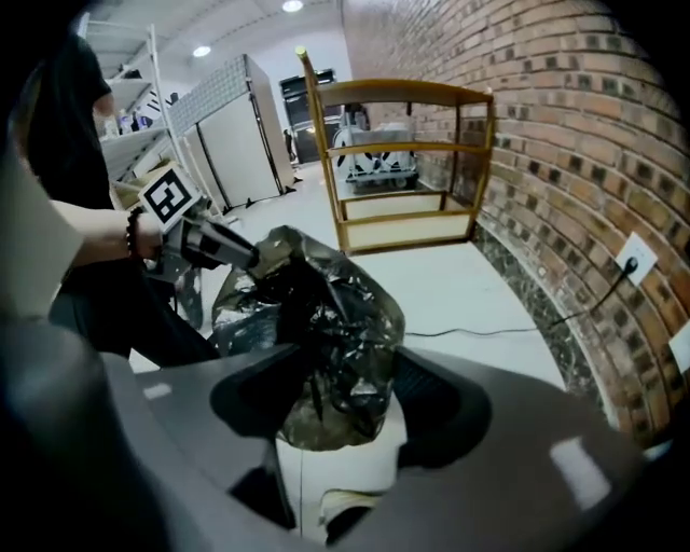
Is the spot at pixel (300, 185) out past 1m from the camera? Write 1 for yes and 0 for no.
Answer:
1
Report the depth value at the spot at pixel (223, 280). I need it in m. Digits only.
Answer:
0.8
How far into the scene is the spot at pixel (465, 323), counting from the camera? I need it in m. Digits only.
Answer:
0.4
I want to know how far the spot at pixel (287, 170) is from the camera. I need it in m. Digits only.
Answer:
2.1
